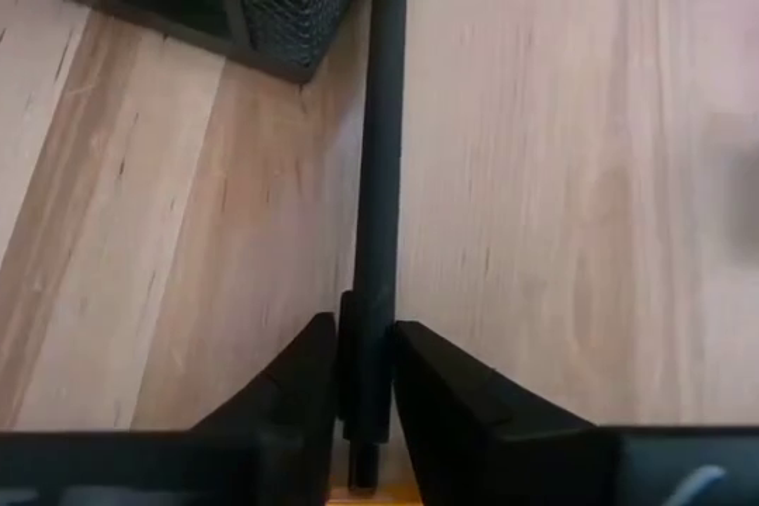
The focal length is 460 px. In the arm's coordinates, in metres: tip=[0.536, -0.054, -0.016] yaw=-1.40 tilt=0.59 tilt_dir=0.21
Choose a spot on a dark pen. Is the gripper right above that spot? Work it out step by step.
Dark pen: pixel (375, 183)
Going straight down, the gripper lands at: (369, 331)
Offset right in the image ≈ -0.001 m
Offset up in the image ≈ 0.025 m
Image right, in the arm's axes = (cos(yaw), sin(yaw)) = (cos(-1.40), sin(-1.40)) = (0.170, -0.985)
Image up, in the arm's axes = (-sin(yaw), cos(yaw)) = (0.985, 0.170)
Move = offset right × image right + offset up × image up = -0.001 × (0.170, -0.985) + 0.025 × (0.985, 0.170) = (0.024, 0.005) m
Target = tip + move = (0.536, -0.054) + (0.024, 0.005) = (0.560, -0.049) m
Distance to move = √(0.024² + 0.005²) = 0.025 m
Lined up (within 0.02 m)? 0.025 ≥ 0.02, so no
